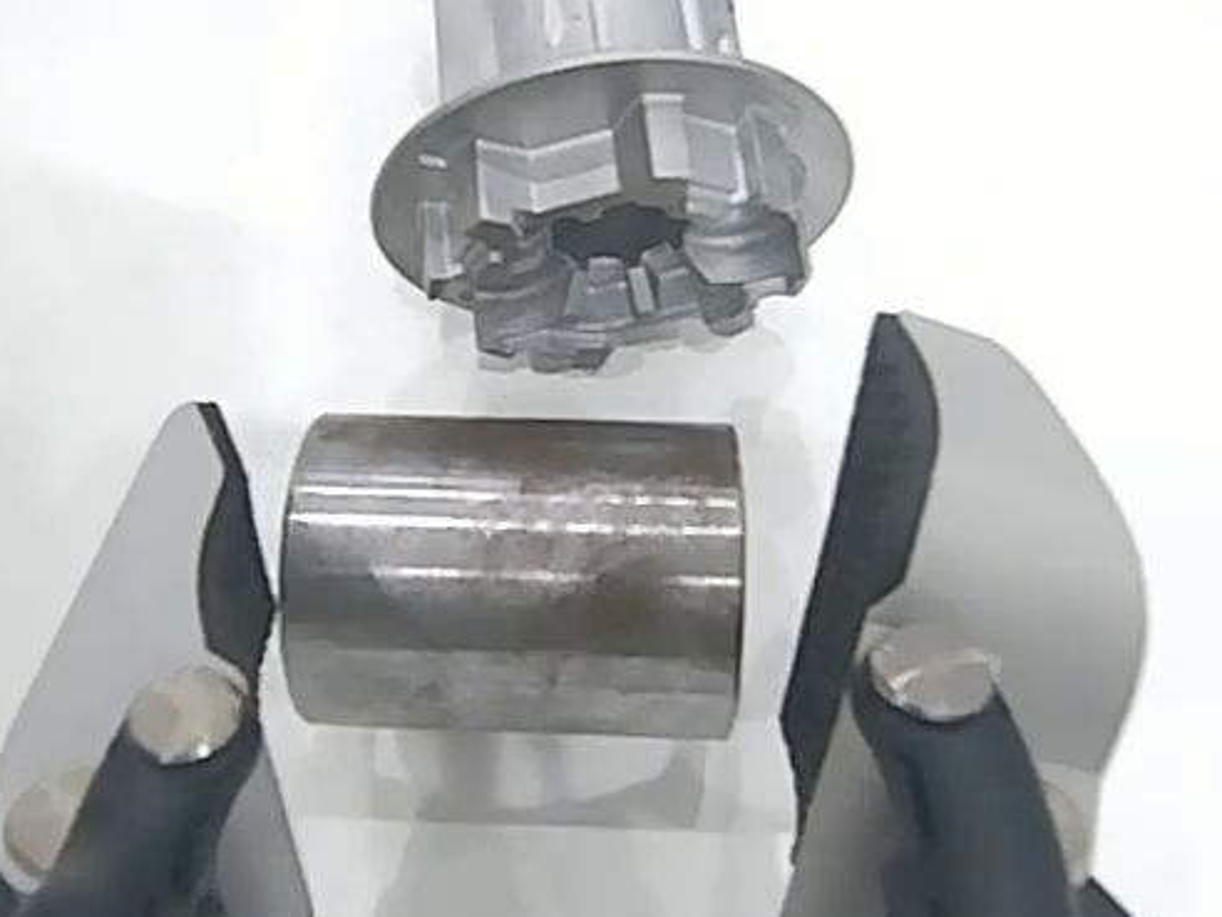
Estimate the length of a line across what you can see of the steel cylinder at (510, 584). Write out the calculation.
Physical size ≈ 3.3 cm
Endpoints: (506, 732), (515, 421)
Size in the image = √((515 - 506)² + (732 - 421)²) = 311 px
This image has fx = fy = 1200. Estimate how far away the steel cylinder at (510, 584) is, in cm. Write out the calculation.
Depth = focal length · physical size / size in the image = 1200 · 3.3 / 311 = 12.7 cm
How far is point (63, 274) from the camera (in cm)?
18.2
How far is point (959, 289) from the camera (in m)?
0.18
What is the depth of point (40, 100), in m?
0.19
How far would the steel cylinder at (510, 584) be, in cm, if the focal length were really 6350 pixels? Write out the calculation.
Depth = focal length · physical size / size in the image = 6350 · 3.3 / 311 = 67.4 cm
